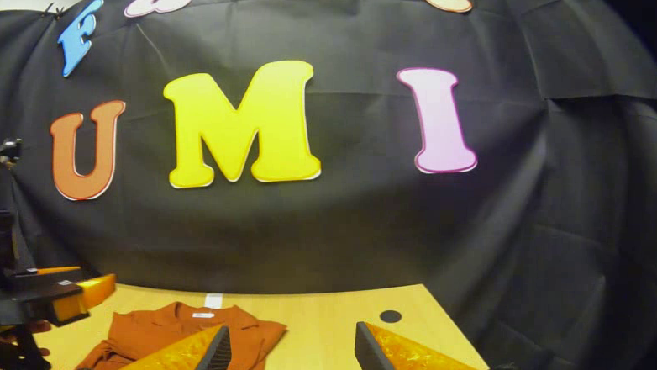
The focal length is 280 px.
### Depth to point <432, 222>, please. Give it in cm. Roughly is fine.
I'd estimate 67 centimeters.

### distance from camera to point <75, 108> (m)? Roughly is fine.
0.51 meters, roughly.

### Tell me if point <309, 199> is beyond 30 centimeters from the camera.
yes

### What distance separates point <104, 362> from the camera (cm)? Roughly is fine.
Around 27 centimeters.

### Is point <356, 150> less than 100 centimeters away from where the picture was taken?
yes

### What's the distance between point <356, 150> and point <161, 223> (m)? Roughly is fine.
roughly 0.52 meters

